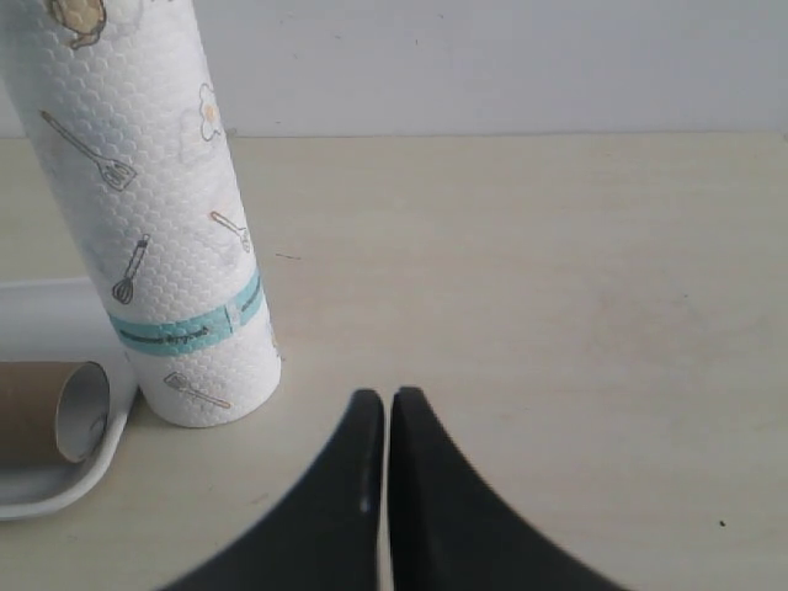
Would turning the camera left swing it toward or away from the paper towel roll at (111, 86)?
Toward.
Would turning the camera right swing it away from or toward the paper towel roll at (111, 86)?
Away from.
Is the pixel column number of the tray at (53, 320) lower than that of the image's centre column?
Yes.
